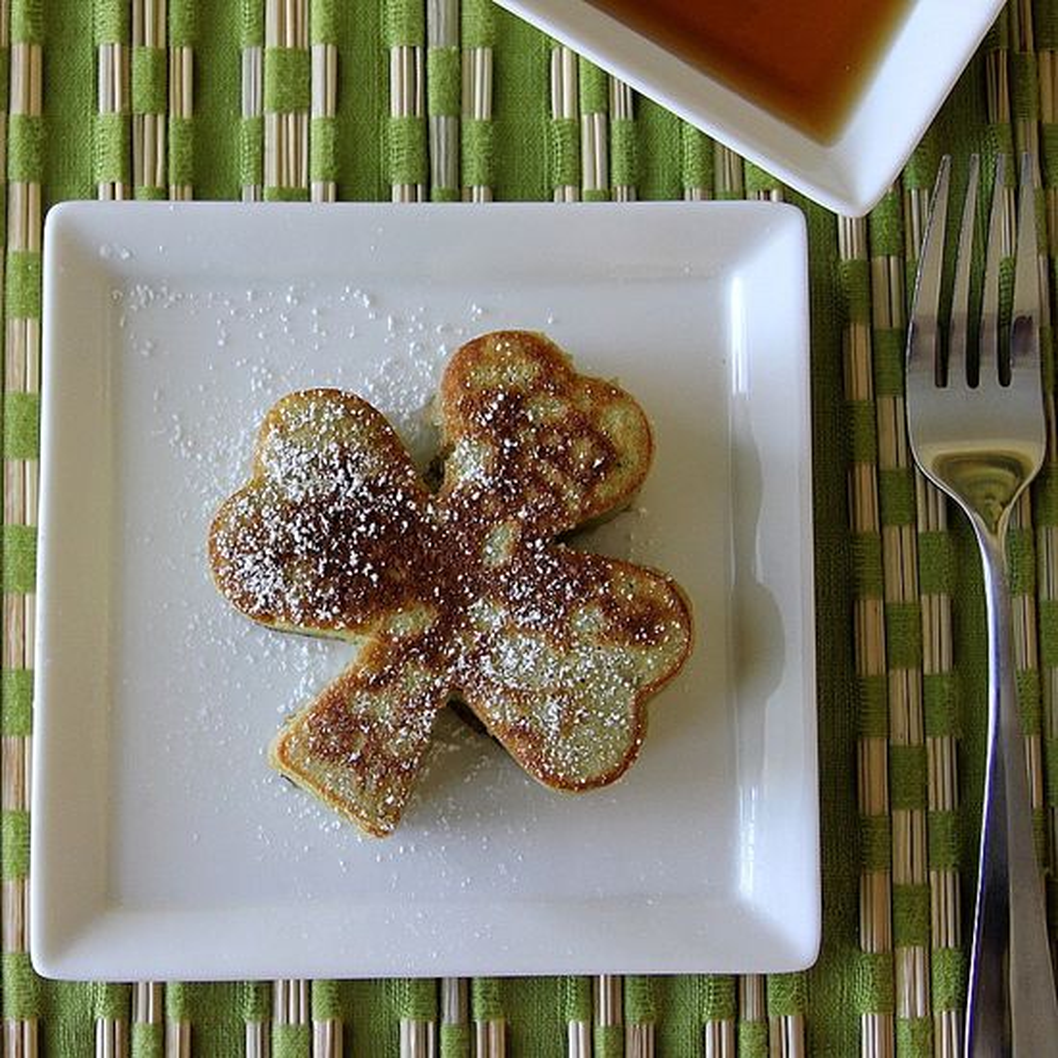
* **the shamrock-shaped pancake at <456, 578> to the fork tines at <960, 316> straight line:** 4 inches.
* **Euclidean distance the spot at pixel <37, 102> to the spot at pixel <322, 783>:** 6 inches.
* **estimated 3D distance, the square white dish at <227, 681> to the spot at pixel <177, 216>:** 3 inches.
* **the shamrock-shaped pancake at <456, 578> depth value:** 16 inches.
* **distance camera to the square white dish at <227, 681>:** 16 inches.
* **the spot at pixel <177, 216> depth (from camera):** 16 inches.
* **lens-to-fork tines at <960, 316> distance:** 17 inches.
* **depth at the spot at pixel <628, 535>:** 16 inches.
